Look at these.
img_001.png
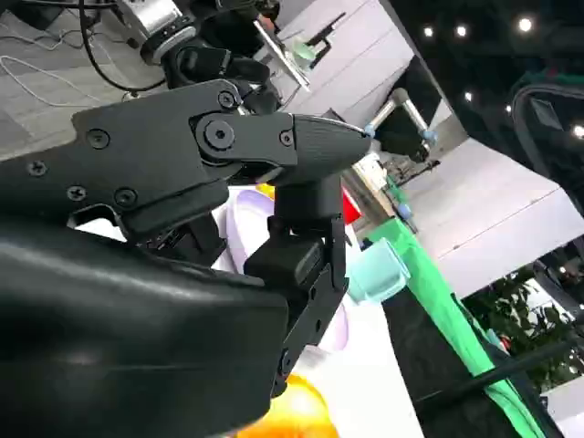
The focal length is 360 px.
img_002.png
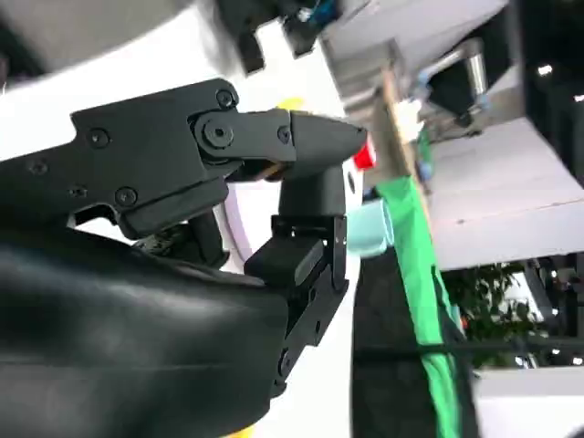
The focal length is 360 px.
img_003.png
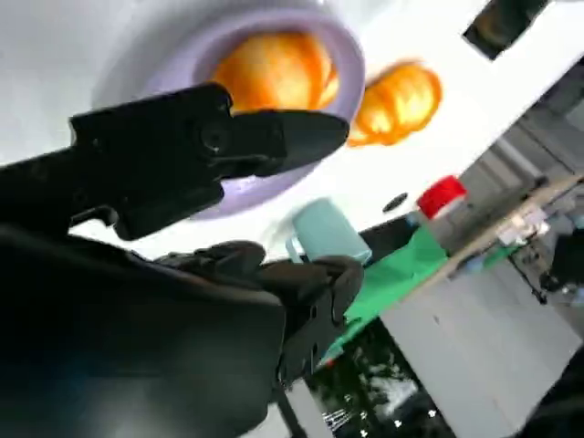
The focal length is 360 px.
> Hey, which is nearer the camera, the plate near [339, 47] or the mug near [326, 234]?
plate
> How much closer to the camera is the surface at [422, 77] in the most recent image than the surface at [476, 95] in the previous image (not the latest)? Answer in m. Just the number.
1.92
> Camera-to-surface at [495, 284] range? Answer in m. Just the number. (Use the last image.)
2.68
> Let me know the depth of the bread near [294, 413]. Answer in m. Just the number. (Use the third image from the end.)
0.20
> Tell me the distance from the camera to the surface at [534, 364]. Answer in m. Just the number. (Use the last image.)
2.41
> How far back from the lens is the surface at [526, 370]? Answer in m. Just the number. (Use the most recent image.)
2.36
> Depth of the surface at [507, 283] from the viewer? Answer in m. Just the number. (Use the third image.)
2.72
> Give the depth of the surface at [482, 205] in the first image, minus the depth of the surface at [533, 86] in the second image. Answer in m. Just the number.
-0.92
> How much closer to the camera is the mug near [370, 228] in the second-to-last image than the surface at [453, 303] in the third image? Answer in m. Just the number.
1.91
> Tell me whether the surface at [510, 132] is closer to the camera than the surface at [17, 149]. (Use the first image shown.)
nope
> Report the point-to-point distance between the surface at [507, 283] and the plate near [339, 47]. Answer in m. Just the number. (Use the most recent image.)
3.01
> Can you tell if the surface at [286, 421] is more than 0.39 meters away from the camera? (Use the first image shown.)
nope
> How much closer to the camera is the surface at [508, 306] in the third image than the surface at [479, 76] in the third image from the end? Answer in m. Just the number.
1.38
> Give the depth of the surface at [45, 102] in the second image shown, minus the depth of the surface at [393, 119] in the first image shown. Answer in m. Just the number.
-2.26
